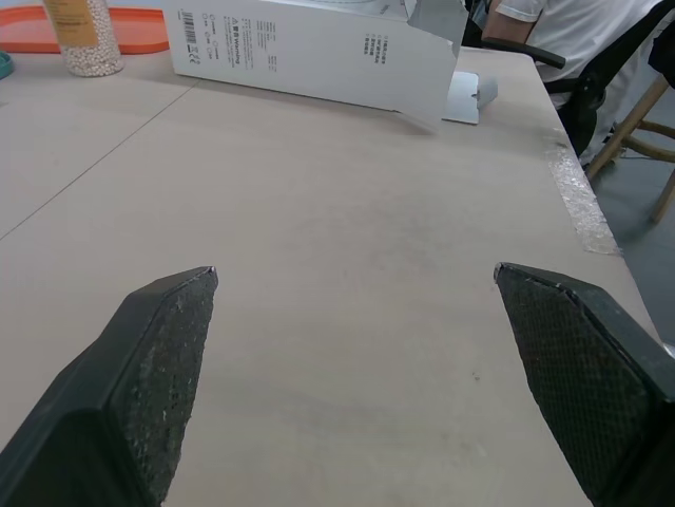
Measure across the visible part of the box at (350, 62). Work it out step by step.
Physical size ≈ 31.4 cm
Edge pixels: (173, 62), (455, 62)
Size in pixels = 455 − 173 = 282 px
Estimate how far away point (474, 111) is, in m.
0.45
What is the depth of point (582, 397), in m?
0.07
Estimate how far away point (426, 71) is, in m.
0.42
